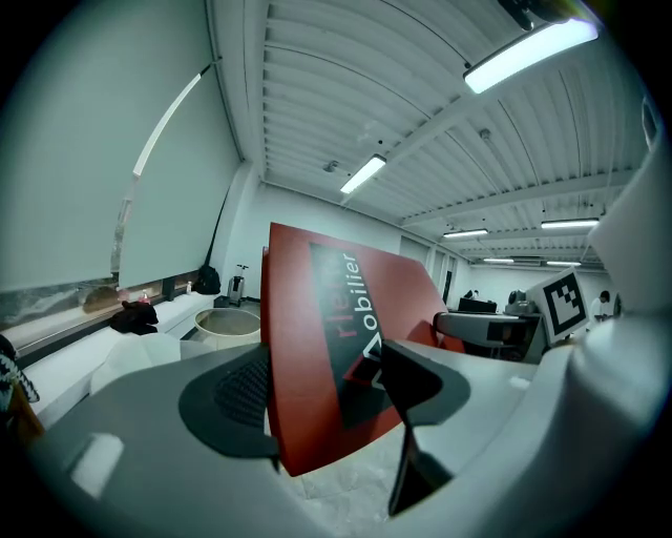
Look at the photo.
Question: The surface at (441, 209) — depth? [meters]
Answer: Around 3.07 m

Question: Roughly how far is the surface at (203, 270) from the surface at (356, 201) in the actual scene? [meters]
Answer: Around 3.63 m

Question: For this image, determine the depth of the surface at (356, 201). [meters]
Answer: Around 3.91 m

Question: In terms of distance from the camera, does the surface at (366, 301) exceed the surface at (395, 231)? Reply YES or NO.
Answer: NO

